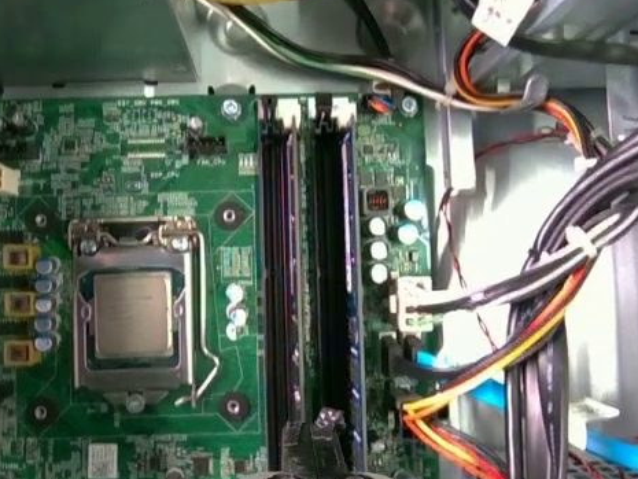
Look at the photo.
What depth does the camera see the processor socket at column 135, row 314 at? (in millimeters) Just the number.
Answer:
204
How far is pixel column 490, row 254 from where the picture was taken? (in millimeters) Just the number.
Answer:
240
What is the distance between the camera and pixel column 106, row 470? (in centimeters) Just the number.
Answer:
20.5
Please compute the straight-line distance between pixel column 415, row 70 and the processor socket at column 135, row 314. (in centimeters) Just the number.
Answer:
15.4
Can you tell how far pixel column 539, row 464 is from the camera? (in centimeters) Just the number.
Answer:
16.5
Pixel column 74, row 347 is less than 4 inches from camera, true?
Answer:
Nope.
